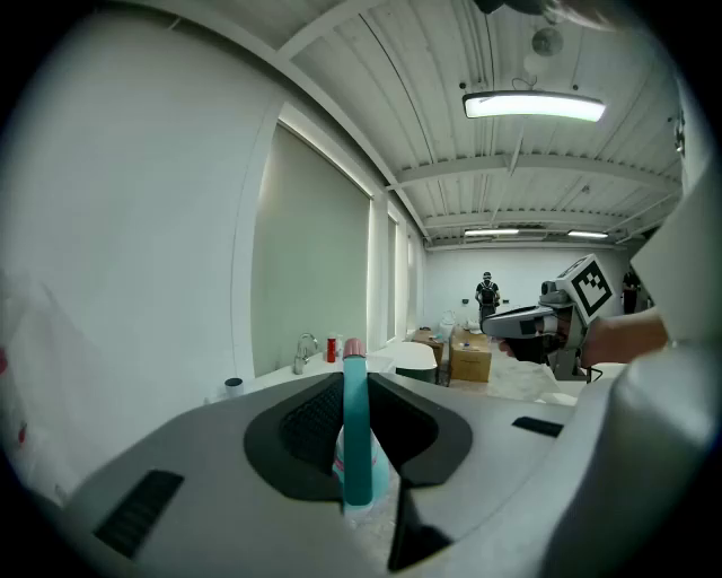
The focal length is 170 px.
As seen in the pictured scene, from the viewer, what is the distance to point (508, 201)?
91.21 inches

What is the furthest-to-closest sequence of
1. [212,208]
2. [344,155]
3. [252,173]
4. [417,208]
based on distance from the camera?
[417,208] > [344,155] > [252,173] > [212,208]

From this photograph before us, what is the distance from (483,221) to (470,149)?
1979mm

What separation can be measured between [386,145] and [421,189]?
1.131 metres

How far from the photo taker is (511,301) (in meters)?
3.654

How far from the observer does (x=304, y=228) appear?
119.4 cm

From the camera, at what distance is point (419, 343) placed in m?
2.402

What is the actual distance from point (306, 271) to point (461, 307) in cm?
443.6

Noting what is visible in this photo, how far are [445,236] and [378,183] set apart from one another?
320.6 cm

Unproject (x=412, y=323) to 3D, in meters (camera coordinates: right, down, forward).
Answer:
(1.085, 0.702, 3.431)

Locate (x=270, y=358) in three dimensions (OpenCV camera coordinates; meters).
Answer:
(-0.562, 0.428, 0.946)

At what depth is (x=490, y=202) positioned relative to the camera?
2.505 meters

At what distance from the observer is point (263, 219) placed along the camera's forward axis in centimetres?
89.9

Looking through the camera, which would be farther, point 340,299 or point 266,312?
point 340,299

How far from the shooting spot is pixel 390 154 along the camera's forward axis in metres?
1.734

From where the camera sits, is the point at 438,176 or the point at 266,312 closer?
the point at 266,312

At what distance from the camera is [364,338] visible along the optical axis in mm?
2058

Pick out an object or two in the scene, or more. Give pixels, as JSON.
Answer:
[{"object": "bottle", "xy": [355, 452]}]
